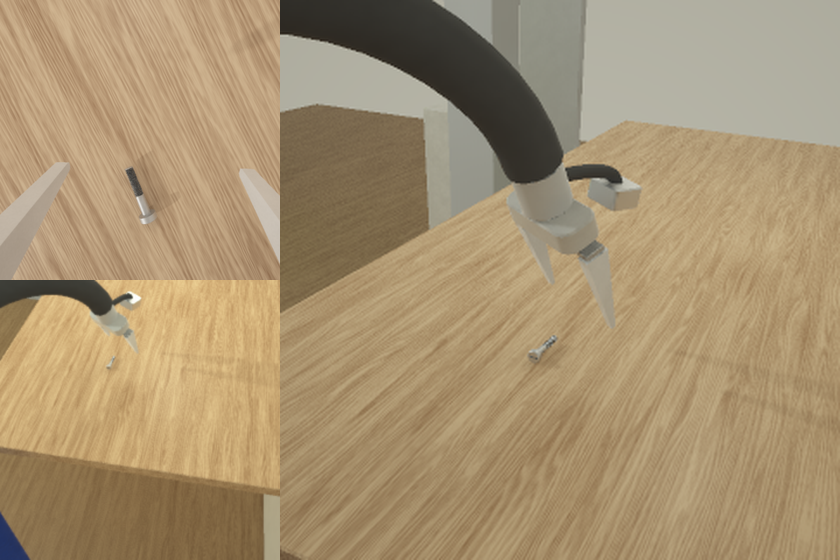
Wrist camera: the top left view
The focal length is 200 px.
What left/right and up/down correction puts the bolt seen at (145, 210) dead ahead of the jaws? Roughly is fine. Answer in a sentence.
Answer: Aiming the tool tip at the bolt seen at (145, 210) without moving forward requires 7 mm left and 63 mm down.
How far does the arm still need to advance before the fingertips are even with the bolt seen at (145, 210)? Roughly is fine. Answer in a sentence.
Answer: The approach-axis offset between the TCP and the bolt seen at (145, 210) is 25 mm.
